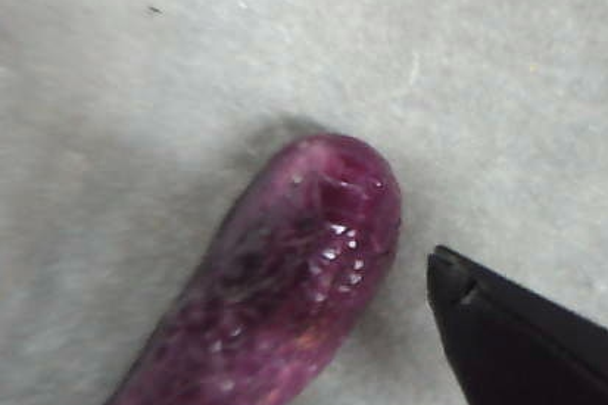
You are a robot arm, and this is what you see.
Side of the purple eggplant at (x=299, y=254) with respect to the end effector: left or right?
right
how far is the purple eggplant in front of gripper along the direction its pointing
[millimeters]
32
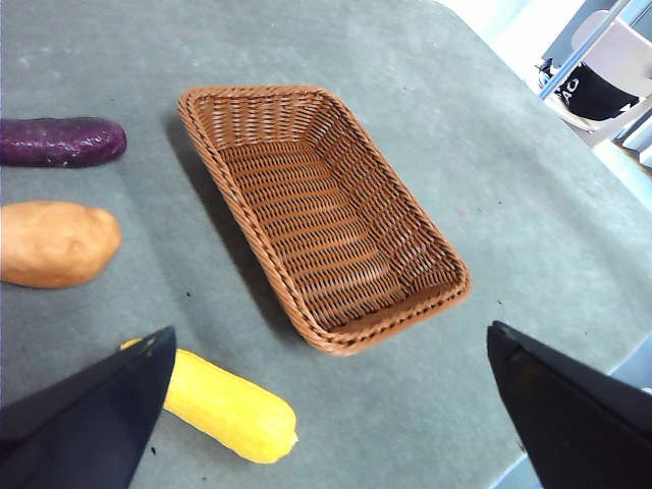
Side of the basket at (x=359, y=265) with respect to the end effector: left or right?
right
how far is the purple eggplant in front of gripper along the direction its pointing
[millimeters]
295
